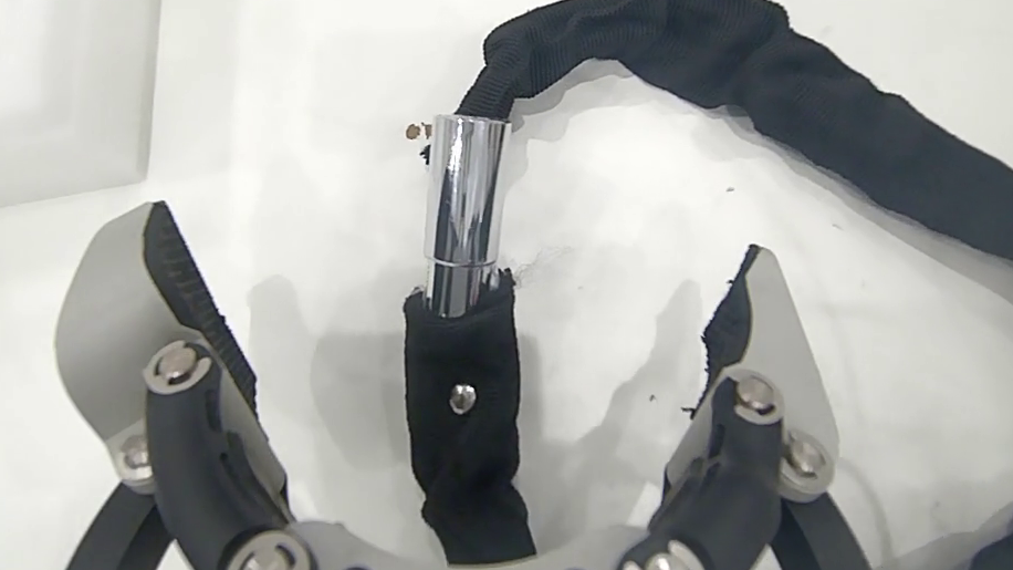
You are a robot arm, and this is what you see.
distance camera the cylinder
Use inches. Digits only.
4.8

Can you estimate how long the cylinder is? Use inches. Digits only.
1.8

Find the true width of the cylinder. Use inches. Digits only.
0.7

